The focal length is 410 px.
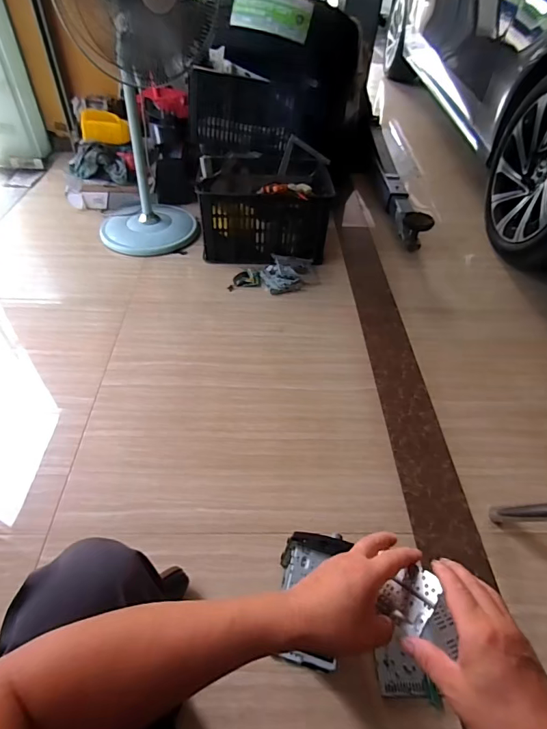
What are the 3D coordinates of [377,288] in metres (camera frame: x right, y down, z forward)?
(0.404, -0.295, 1.585)

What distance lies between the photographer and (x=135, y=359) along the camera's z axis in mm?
1230

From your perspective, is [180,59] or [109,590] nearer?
[109,590]

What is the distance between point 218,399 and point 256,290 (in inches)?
20.56

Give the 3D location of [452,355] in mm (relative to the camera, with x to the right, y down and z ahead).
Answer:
(589, -30, 1333)

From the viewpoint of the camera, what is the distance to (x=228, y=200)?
1485 mm

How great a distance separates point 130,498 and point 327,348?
0.731m

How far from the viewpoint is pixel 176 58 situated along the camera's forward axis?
6.571ft

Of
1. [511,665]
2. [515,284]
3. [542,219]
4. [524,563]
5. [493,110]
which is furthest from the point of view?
[493,110]

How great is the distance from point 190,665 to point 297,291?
131.1 centimetres

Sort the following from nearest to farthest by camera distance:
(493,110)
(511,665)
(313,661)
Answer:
(511,665), (313,661), (493,110)

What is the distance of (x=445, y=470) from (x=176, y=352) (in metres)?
0.833

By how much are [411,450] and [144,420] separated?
2.354ft

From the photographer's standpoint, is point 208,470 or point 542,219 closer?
point 208,470

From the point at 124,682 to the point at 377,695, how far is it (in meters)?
0.606

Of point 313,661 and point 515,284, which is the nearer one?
point 313,661

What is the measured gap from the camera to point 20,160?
228.8cm

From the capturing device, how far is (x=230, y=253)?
1635 mm

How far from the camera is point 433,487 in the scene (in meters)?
1.011

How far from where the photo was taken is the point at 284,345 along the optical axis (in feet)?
4.373

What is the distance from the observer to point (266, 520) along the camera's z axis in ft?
3.051

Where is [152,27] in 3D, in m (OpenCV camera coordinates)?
(-0.557, -1.554, 1.875)

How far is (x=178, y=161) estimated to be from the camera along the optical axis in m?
1.966
